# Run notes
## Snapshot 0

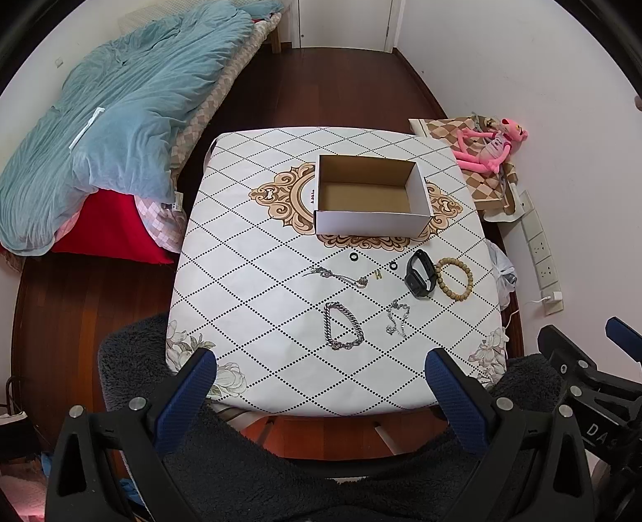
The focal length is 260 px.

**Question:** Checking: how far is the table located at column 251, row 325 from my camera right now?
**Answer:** 36.0 centimetres

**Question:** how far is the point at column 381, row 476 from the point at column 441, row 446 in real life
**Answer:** 9.5 centimetres

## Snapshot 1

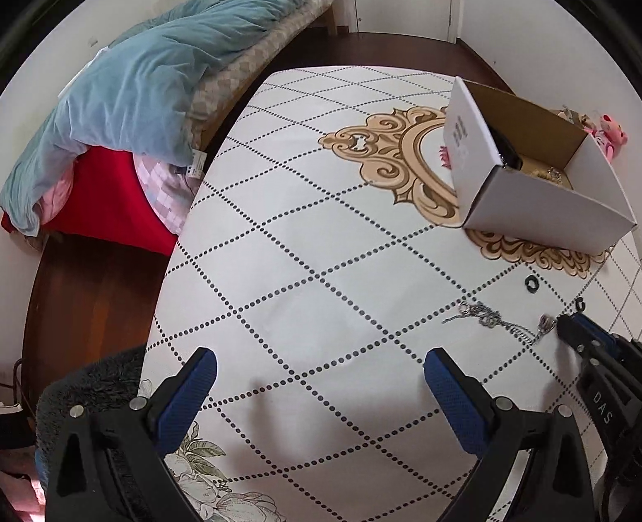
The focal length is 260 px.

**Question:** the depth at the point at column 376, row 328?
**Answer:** 15.3 centimetres

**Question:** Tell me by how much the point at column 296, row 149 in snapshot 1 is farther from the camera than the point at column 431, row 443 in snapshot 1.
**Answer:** 11.2 centimetres

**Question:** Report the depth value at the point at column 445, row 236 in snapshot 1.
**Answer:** 17.3 centimetres

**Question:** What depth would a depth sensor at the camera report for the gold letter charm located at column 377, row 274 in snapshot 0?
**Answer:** 39.6 centimetres

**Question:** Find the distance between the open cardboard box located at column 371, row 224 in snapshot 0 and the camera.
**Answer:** 38.5 centimetres

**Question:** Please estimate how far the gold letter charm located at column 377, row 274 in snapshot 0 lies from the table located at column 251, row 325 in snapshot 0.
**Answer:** 21.0 centimetres

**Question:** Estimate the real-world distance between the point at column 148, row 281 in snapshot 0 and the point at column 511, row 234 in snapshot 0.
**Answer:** 145.8 centimetres

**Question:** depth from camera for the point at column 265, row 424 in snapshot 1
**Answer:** 13.5 centimetres

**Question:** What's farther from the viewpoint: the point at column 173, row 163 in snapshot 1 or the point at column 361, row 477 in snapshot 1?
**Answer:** The point at column 173, row 163 in snapshot 1

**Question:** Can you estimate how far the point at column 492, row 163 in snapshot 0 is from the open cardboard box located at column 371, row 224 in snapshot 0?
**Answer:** 66.2 centimetres

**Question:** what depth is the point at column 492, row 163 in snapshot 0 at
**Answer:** 68.4 centimetres

